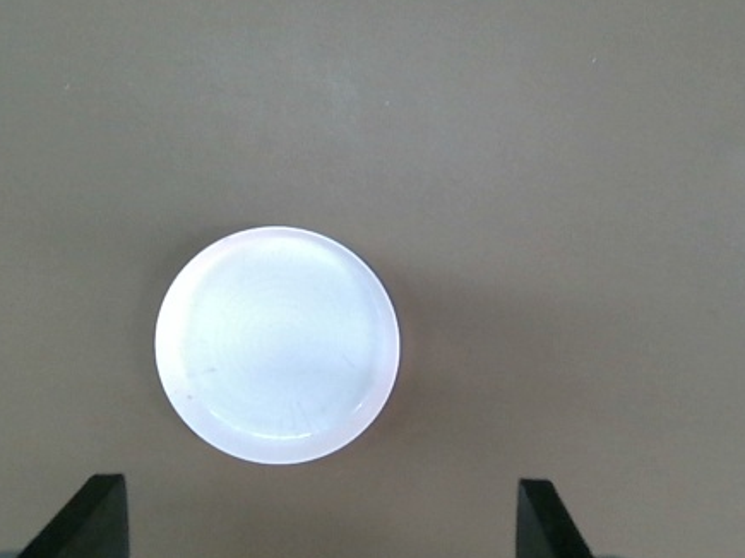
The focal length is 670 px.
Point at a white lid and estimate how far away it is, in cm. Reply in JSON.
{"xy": [278, 327], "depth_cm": 51.3}
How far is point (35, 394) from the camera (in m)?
0.52
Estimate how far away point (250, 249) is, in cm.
50.2
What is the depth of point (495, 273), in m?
0.52
